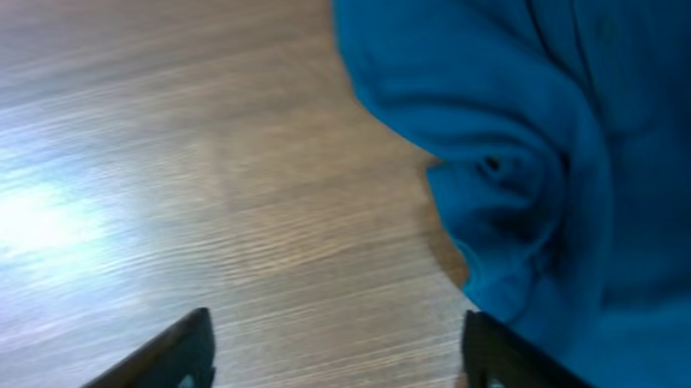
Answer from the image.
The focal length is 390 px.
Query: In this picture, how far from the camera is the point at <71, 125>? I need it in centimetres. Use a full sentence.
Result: Looking through the camera, the point at <71, 125> is about 24.5 centimetres away.
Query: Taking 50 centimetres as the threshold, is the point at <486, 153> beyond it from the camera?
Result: No
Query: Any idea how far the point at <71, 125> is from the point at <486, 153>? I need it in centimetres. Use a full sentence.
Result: The Euclidean distance from the point at <71, 125> to the point at <486, 153> measures 26.8 centimetres.
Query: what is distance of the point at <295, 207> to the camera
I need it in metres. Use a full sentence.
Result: The point at <295, 207> sits 0.257 metres from the camera.
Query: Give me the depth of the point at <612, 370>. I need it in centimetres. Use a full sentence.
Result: Along the camera's viewing axis, the point at <612, 370> is 28.1 centimetres out.
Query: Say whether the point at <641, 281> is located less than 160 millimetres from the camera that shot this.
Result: No
